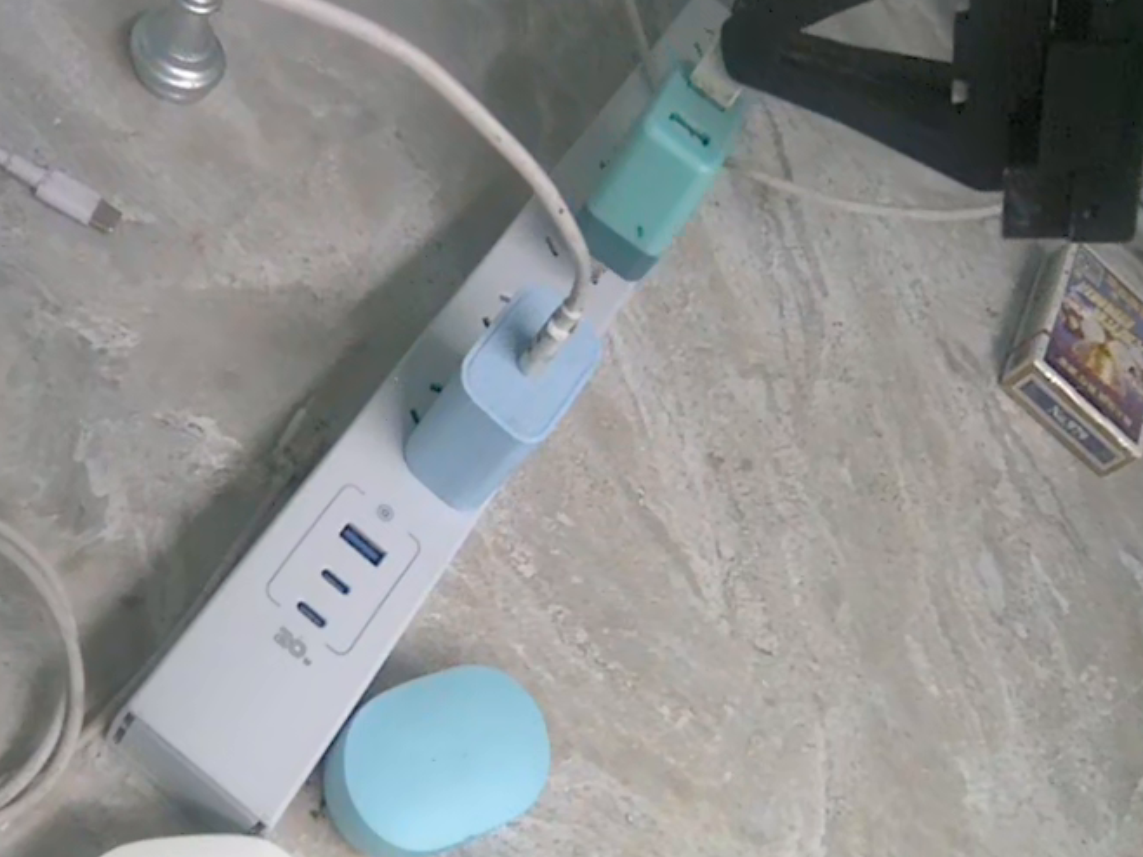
If this image were rotated 180 degrees, on which side of the white power strip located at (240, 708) would the teal charger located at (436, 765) be, left or right?
Options: right | left
left
Viewing this photo on a small screen that starts at the top and scrolls down, which of the teal adapter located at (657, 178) or the teal charger comes into view last?
Options: the teal charger | the teal adapter
the teal charger
To get the teal charger sliding toward the white power strip, which side of it do I hit, left or right, camera view?
Options: left | right
right
